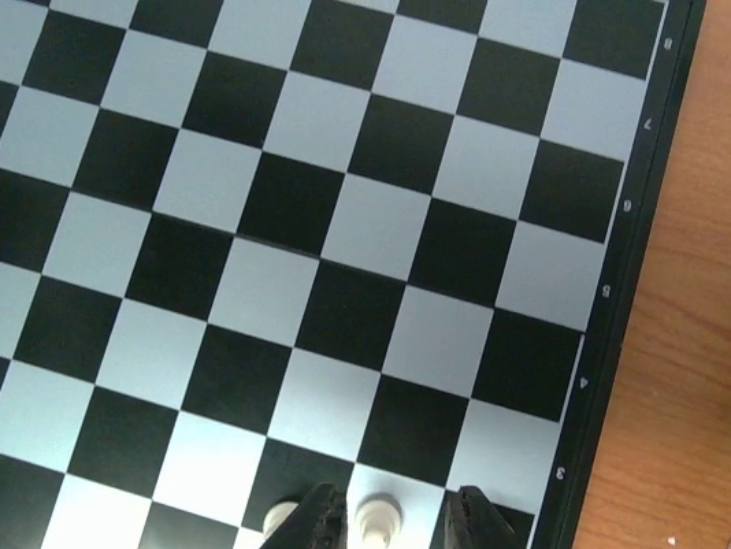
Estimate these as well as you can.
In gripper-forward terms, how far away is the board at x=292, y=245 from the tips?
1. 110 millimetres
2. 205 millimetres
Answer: 1
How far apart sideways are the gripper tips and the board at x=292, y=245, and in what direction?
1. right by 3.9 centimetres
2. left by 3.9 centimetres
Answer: 2
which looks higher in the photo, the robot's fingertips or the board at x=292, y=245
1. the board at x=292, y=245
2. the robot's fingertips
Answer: 1
